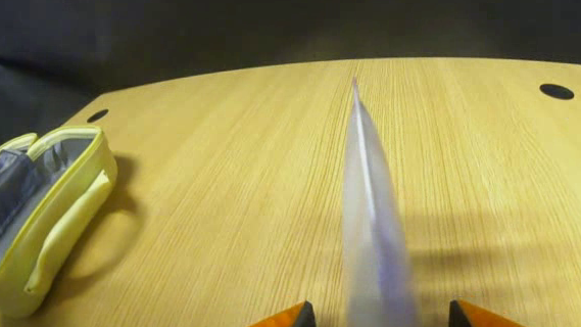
Looking at the spot at <278, 47> and the spot at <484, 239>, what sits nearer the lens is the spot at <484, 239>.
Between the spot at <480, 253> and the spot at <554, 89>, the greater distance from the camera belongs to the spot at <554, 89>.
The spot at <480, 253> lies at a distance from the wooden table at <536, 220> of about 2.4 in.
The wooden table at <536, 220> has a depth from the camera of 7.7 in.
The spot at <164, 288> lies at roughly 9.2 in from the camera.
The nearer to the camera, of the spot at <327, 78> and the spot at <142, 96>, is the spot at <327, 78>.
The distance from the spot at <164, 288> to the spot at <484, 239> is 9.9 in.
